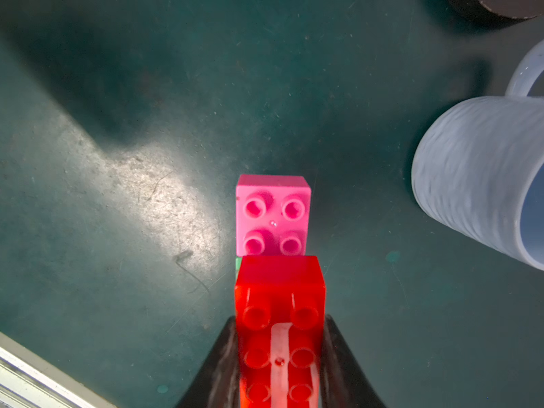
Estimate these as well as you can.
(1) What's the z-distance of point (417, 130) from the camera?
Solution: approximately 194 millimeters
(2) In this picture, how far from the camera is point (386, 340)?
Solution: approximately 264 millimeters
(3) How far back from the lens is point (413, 391)?
Solution: approximately 294 millimeters
(4) From where this photo was taken, how far away is point (7, 328)?
Solution: approximately 225 millimeters
